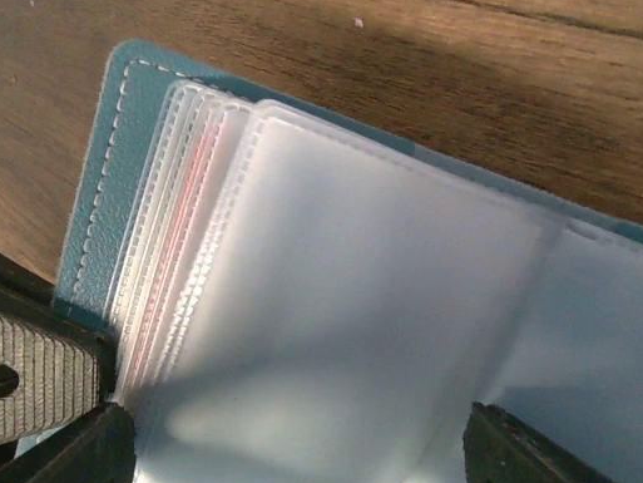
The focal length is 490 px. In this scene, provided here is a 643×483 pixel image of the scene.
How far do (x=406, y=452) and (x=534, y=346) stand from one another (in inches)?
1.29

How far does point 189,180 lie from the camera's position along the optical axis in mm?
86

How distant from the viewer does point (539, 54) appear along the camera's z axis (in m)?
0.100

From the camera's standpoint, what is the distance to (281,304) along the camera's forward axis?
0.299ft

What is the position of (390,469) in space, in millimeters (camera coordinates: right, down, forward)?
(14, 47, 99)

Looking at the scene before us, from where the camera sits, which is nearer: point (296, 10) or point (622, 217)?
point (622, 217)

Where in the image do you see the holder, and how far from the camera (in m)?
[132,119], 0.085 m

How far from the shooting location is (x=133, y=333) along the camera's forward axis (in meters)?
0.093

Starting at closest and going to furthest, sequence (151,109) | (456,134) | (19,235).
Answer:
1. (151,109)
2. (456,134)
3. (19,235)

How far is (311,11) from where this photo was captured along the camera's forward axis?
0.123 metres

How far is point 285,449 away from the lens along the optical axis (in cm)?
9.8

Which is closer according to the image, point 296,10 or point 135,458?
point 135,458

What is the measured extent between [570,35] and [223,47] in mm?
86

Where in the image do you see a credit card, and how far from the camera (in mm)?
(172,238), 89 mm

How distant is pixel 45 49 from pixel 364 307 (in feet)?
0.528

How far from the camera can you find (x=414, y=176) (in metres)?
0.086

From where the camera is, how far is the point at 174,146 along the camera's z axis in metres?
0.085

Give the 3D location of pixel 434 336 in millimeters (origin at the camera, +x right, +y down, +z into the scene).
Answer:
(21, 18, 92)

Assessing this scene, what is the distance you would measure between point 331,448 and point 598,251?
0.062m
